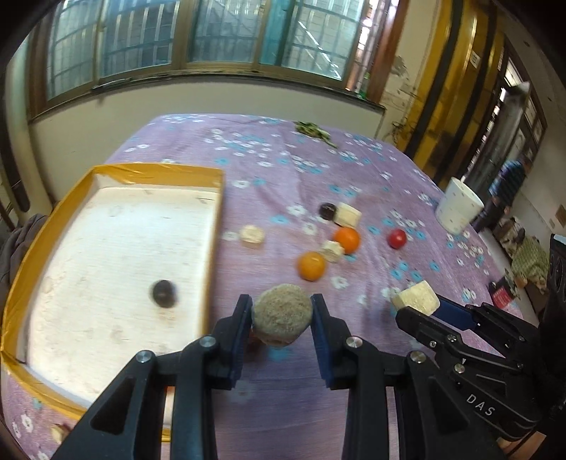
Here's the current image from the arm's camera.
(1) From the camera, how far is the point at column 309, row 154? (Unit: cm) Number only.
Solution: 47.2
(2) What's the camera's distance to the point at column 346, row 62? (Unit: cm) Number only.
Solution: 101.7
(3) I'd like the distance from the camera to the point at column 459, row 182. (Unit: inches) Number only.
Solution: 14.6
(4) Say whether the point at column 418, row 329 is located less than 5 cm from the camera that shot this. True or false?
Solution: False.
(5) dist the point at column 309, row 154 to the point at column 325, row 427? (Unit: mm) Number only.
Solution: 497
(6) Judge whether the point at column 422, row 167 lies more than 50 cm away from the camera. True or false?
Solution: True.
